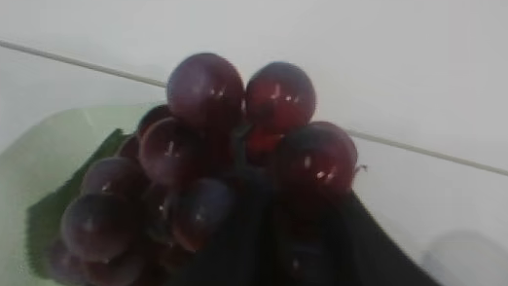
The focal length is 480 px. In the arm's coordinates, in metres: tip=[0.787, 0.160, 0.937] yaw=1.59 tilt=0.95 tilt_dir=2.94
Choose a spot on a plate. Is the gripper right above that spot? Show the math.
Plate: pixel (26, 179)
Going straight down, the gripper lands at: (298, 220)
Gap right in the image ≈ -0.092 m
Gap up in the image ≈ 0.048 m
Image right, in the arm's axes = (cos(yaw), sin(yaw)) = (cos(1.59), sin(1.59)) = (-0.019, 1.000)
Image up, in the arm's axes = (-sin(yaw), cos(yaw)) = (-1.000, -0.019)
Move = gap right × image right + gap up × image up = -0.092 × (-0.019, 1.000) + 0.048 × (-1.000, -0.019) = (-0.046, -0.093) m
New position = tip + move = (0.787, 0.160) + (-0.046, -0.093) = (0.741, 0.067) m
Distance to move = √((-0.046)² + (-0.093)²) = 0.104 m
Lined up (within 0.02 m)? 0.104 ≥ 0.02, so no
